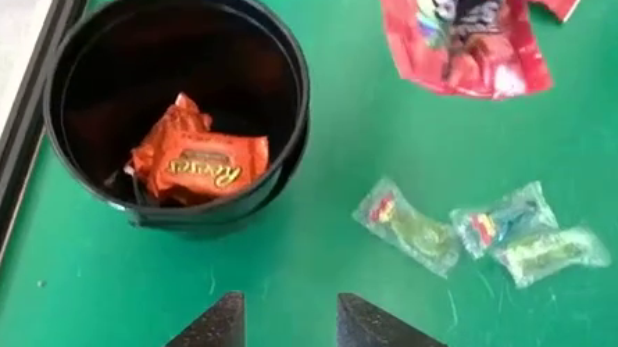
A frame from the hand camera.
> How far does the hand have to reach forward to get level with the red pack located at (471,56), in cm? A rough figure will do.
13 cm
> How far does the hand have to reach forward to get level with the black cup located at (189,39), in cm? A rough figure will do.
23 cm
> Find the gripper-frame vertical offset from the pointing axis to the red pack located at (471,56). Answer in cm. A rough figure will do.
up: 6 cm
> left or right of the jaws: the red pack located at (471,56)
right
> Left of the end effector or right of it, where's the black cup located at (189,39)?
left
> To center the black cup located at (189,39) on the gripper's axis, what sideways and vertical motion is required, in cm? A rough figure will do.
left: 5 cm, up: 8 cm
